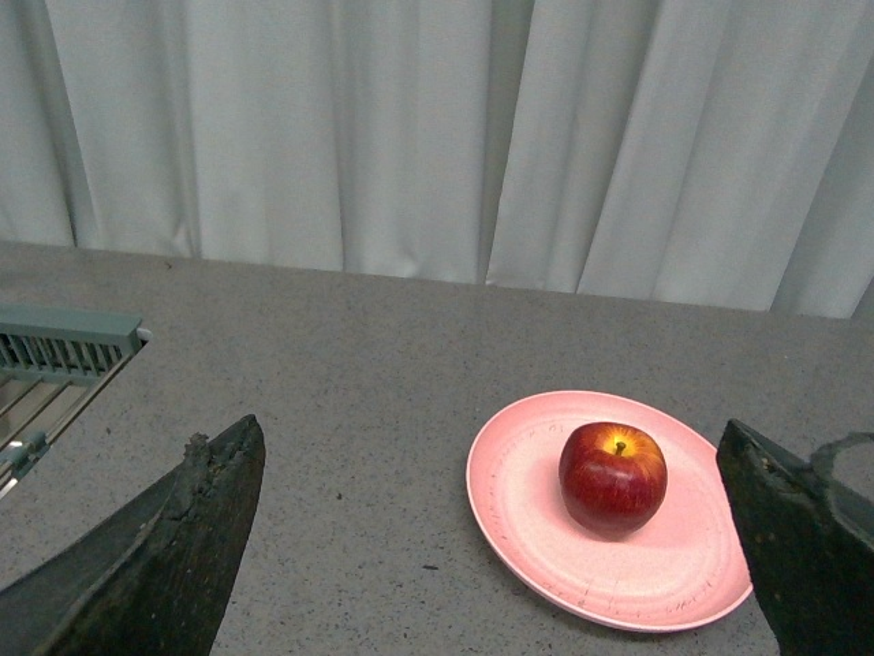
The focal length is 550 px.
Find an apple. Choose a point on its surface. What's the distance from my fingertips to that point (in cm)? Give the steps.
Where the fingertips would meet: pixel (491, 435), depth: about 10.2 cm
Apple: pixel (615, 476), depth: about 38.2 cm
Forward = object depth - fingertip depth = 38.2 - 10.2 = 28.0 cm
Right of the fingertips: about 11.5 cm
Down from the fingertips: about 8.0 cm
Straight-line distance = sqrt(forward^2 + right^2 + down^2) = sqrt(28.0^2 + 11.5^2 + 8.0^2) = 31.3 cm
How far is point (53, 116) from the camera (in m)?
0.717
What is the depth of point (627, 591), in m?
0.384
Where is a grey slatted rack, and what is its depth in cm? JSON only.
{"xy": [53, 361], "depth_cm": 66.0}
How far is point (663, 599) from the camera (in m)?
0.379
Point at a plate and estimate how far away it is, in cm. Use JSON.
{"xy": [527, 513], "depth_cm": 43.3}
